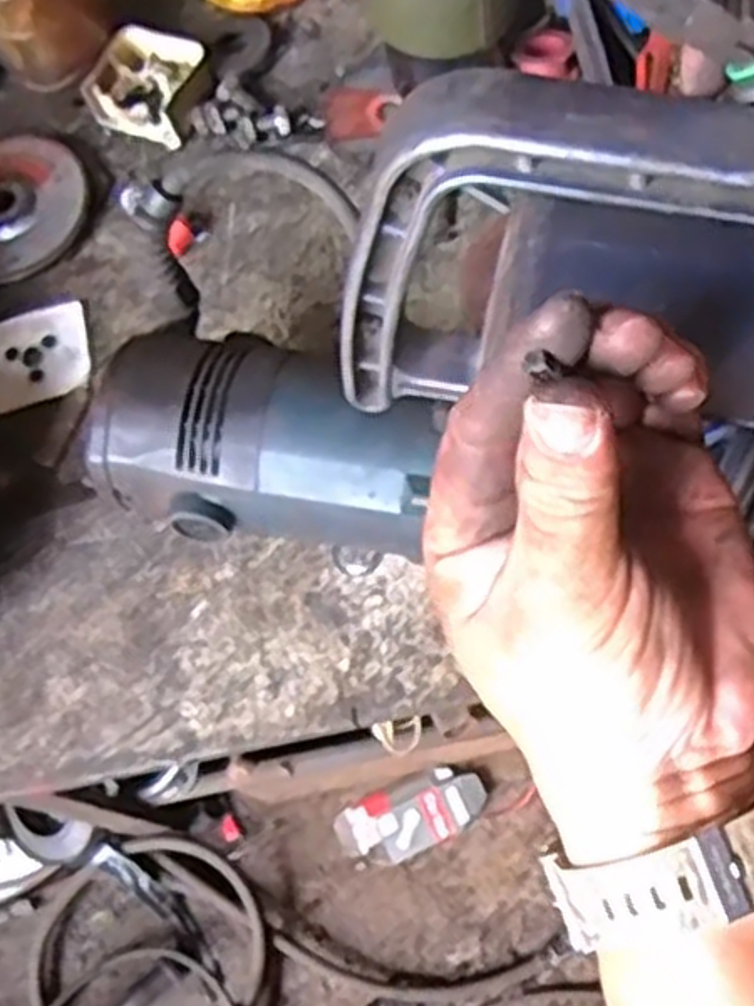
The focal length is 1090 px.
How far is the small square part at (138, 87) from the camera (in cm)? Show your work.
Edges: (174, 34), (124, 135)
Real size ≈ 6.6 cm
Size in the image = √((174 - 124)² + (135 - 34)²) = 113 px
Distance = focal length · real size / size in the image = 1090 · 6.6 / 113 = 63.7 cm
